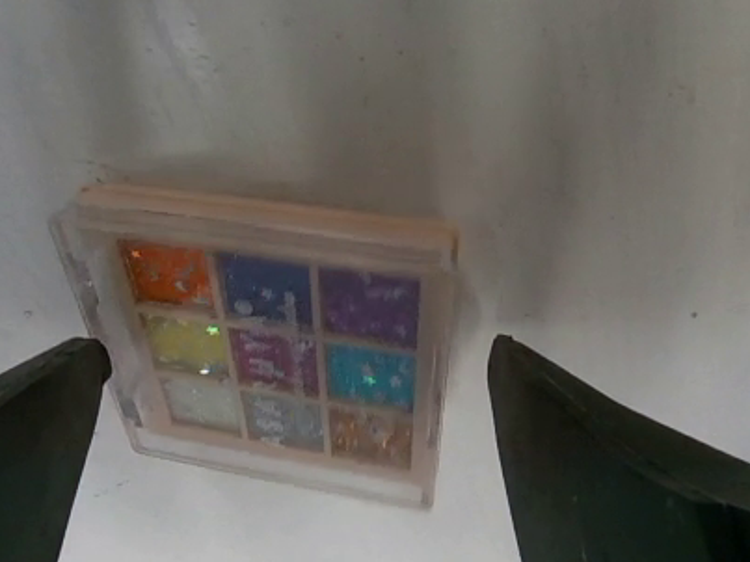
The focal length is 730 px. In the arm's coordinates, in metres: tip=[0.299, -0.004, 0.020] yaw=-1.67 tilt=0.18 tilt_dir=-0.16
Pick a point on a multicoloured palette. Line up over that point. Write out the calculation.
Multicoloured palette: pixel (268, 350)
Spot straight below the gripper: (293, 348)
Gap right in the image ~ -0.005 m
Gap up in the image ~ 0.000 m
Image right, in the arm's axes = (cos(yaw), sin(yaw)) = (cos(-1.67), sin(-1.67)) = (-0.099, -0.995)
Image up, in the arm's axes = (-sin(yaw), cos(yaw)) = (0.995, -0.099)
Move = gap right * image right + gap up * image up = -0.005 * (-0.099, -0.995) + 0.000 * (0.995, -0.099) = (0.000, 0.005) m
Goal = tip + move = (0.299, -0.004) + (0.000, 0.005) = (0.299, 0.001) m
Length of the move = sqrt(0.000**2 + 0.005**2) = 0.005 m
Lined up already (within 0.02 m)? 0.005 < 0.02, so yes
